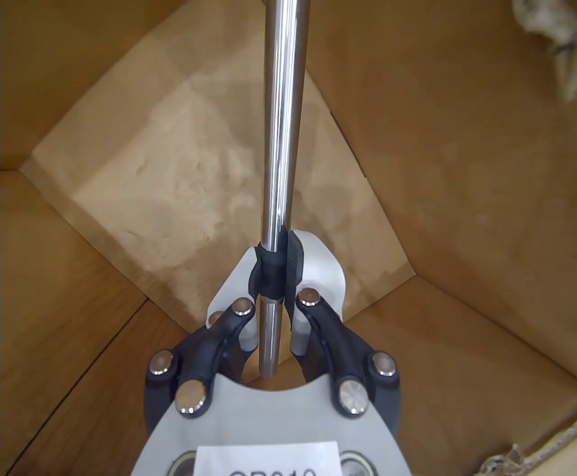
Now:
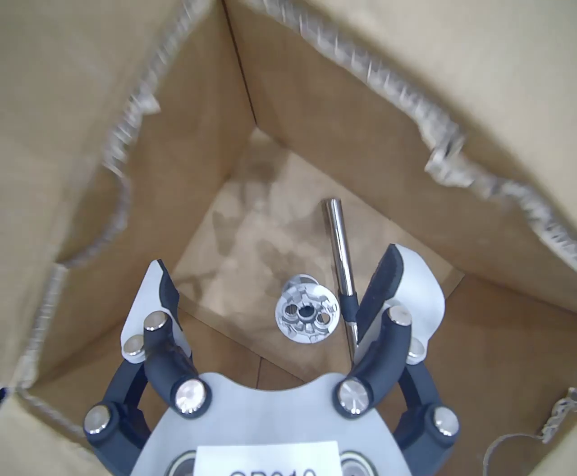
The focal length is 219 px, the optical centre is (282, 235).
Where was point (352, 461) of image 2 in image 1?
on the gripper
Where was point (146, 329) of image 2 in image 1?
moved
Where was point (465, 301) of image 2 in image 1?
[404, 303]
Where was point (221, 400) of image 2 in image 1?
on the gripper
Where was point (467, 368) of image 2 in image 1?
hidden
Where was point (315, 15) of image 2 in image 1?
out of view
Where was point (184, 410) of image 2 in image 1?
on the gripper
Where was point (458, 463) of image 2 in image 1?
out of view
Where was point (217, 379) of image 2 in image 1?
on the gripper
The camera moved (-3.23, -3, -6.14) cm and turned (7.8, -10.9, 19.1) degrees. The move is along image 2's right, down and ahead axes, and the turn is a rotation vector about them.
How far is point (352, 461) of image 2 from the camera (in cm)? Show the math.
Same point in image 1: it moves with the camera, so can't triangulate
Estimated depth ≈ 4.5 cm
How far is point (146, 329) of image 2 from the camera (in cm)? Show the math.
Same point in image 1: it moved, so can't triangulate
Estimated depth ≈ 7.6 cm
